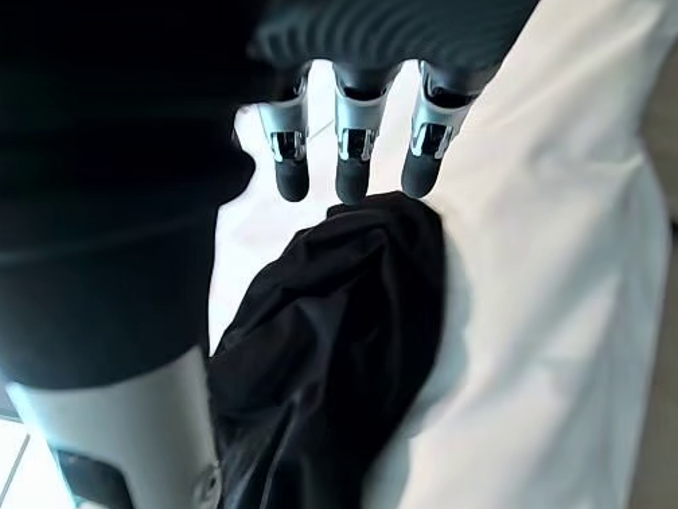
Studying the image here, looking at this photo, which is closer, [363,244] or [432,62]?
[432,62]

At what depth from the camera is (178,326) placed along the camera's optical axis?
0.07 m

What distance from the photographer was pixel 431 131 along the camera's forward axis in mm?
149

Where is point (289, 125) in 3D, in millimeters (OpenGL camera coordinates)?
(-18, 46, -152)

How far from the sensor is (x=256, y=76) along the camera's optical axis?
0.217 ft

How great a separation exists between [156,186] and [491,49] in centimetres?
7.8

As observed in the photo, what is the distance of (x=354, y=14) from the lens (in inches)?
2.95

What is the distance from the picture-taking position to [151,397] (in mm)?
68

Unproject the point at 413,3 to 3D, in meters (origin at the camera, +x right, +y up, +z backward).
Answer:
(0.013, 0.044, -0.076)

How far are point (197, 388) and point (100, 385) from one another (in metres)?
0.02

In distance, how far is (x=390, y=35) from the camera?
0.271 feet

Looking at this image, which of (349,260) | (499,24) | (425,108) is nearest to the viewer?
(499,24)

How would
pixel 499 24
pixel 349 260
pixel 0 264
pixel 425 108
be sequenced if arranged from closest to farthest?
pixel 0 264, pixel 499 24, pixel 425 108, pixel 349 260

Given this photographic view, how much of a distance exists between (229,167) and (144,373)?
0.122 feet

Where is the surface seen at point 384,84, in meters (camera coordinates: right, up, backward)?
(0.015, 0.055, -0.139)

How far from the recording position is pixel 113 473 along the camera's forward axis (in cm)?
7.1

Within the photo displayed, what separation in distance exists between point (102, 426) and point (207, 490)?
3.0cm

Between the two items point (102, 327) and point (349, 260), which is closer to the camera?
point (102, 327)

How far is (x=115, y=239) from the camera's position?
0.06m

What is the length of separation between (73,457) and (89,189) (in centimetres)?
5.0

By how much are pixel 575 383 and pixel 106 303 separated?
0.24m

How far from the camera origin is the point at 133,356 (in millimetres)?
65

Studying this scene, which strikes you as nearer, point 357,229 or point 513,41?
point 513,41
